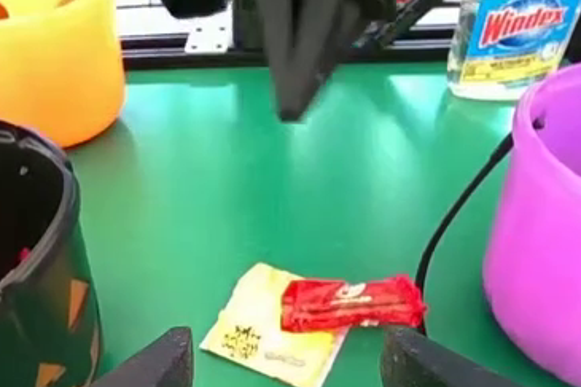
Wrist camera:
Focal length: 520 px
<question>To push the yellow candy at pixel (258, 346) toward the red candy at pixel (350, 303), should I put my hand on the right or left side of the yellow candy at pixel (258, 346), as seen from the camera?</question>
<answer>left</answer>
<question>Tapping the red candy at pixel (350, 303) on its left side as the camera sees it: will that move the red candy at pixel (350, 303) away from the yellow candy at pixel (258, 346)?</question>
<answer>yes</answer>
